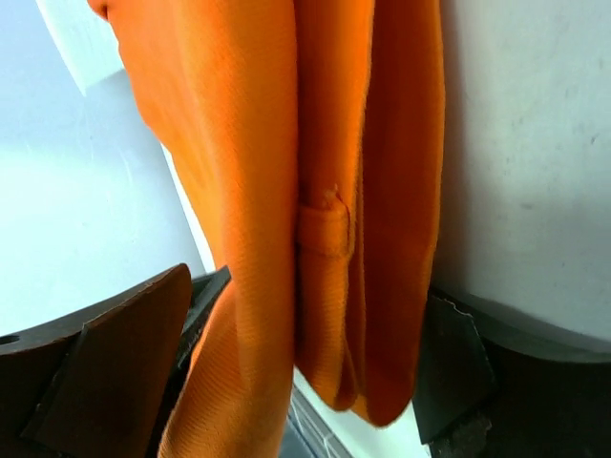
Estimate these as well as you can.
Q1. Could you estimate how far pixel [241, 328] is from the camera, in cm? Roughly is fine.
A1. Maybe 9 cm.

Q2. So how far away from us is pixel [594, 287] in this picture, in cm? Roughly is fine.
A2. 8 cm from the camera.

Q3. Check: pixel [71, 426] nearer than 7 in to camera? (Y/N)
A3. Y

